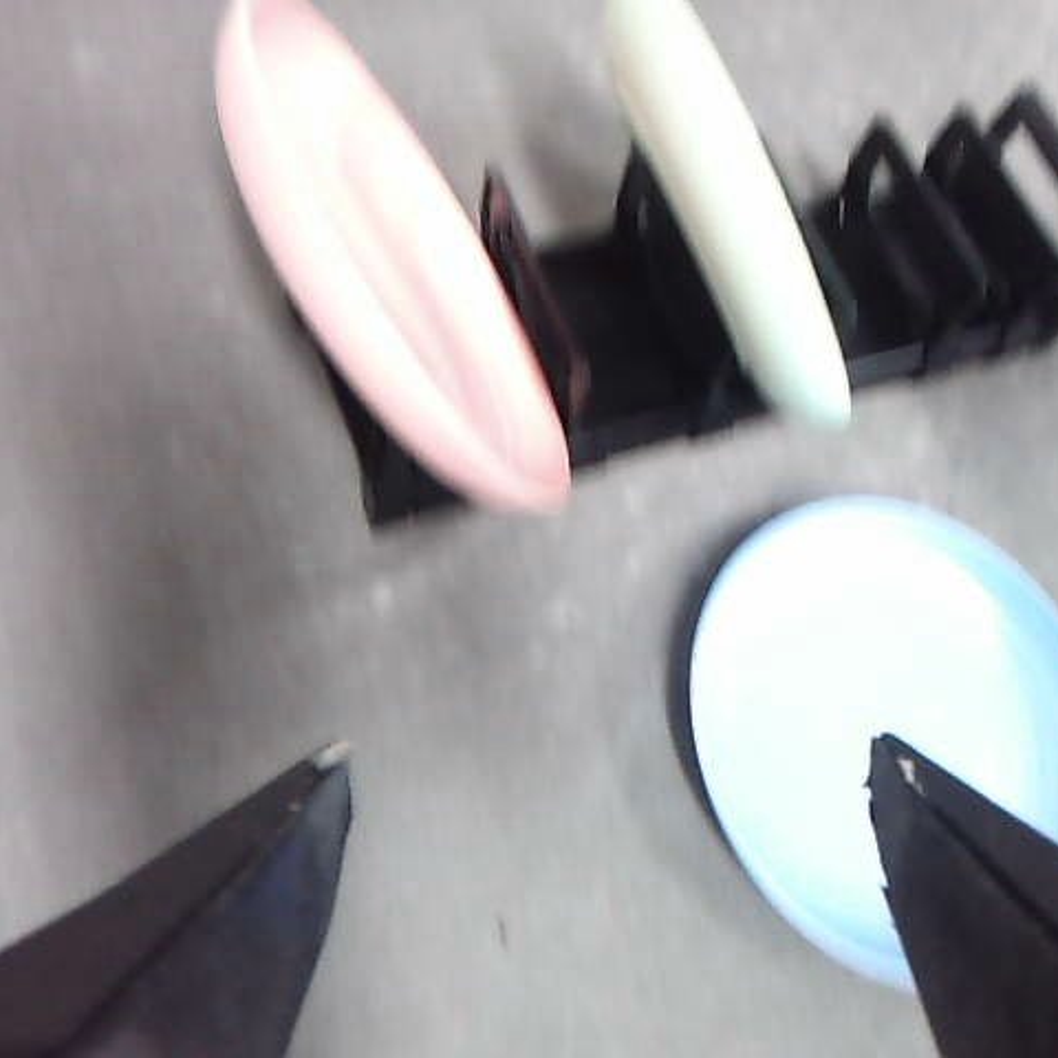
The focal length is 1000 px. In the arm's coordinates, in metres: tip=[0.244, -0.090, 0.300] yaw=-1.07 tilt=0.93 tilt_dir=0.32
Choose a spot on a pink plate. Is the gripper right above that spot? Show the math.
Pink plate: at (386, 314)
Where the gripper would land: (437, 1017)
Gap right in the image ~ -0.043 m
Gap up in the image ~ 0.169 m
Image right, in the arm's axes = (cos(yaw), sin(yaw)) = (cos(-1.07), sin(-1.07)) = (0.480, -0.877)
Image up, in the arm's axes = (-sin(yaw), cos(yaw)) = (0.877, 0.480)
Move = gap right * image right + gap up * image up = -0.043 * (0.480, -0.877) + 0.169 * (0.877, 0.480) = (0.128, 0.119) m
Goal = tip + move = (0.244, -0.090) + (0.128, 0.119) = (0.372, 0.029) m
Distance to move = sqrt(0.128**2 + 0.119**2) = 0.175 m
Lined up (within 0.02 m)? 0.175 >= 0.02, so no
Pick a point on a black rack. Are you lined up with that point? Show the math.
Black rack: at (940, 270)
Where the gripper would land: (437, 1017)
Gap right in the image ~ 0.216 m
Gap up in the image ~ 0.339 m
Image right, in the arm's axes = (cos(yaw), sin(yaw)) = (cos(-1.07), sin(-1.07)) = (0.480, -0.877)
Image up, in the arm's axes = (-sin(yaw), cos(yaw)) = (0.877, 0.480)
Move = gap right * image right + gap up * image up = 0.216 * (0.480, -0.877) + 0.339 * (0.877, 0.480) = (0.401, -0.027) m
Goal = tip + move = (0.244, -0.090) + (0.401, -0.027) = (0.645, -0.117) m
Distance to move = sqrt(0.401**2 + (-0.027)**2) = 0.402 m
Lined up (within 0.02 m)? 0.402 >= 0.02, so no
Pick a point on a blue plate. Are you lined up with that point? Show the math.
Blue plate: at (862, 618)
Where the gripper would land: (437, 1017)
Gap right in the image ~ 0.181 m
Gap up in the image ~ 0.171 m
Image right, in the arm's axes = (cos(yaw), sin(yaw)) = (cos(-1.07), sin(-1.07)) = (0.480, -0.877)
Image up, in the arm's axes = (-sin(yaw), cos(yaw)) = (0.877, 0.480)
Move = gap right * image right + gap up * image up = 0.181 * (0.480, -0.877) + 0.171 * (0.877, 0.480) = (0.237, -0.077) m
Goal = tip + move = (0.244, -0.090) + (0.237, -0.077) = (0.481, -0.167) m
Distance to move = sqrt(0.237**2 + (-0.077)**2) = 0.249 m
Lined up (within 0.02 m)? 0.249 >= 0.02, so no
